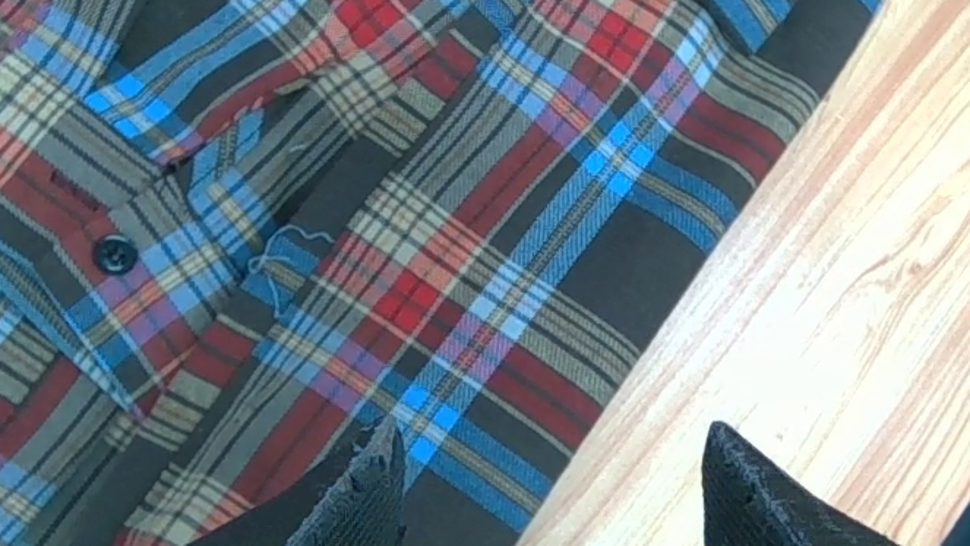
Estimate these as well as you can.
Forward distance along the approach axis, fingertips to the dark button at 114,253?
13.4 cm
Determine the left-right offset of the dark button at 114,253 from the fingertips.
left: 14.4 cm
How big is the sideways gap from the hand to the plaid shirt at 231,139, and which way?
left: 11.1 cm
The plaid shirt at 231,139 — depth?
32.4 cm
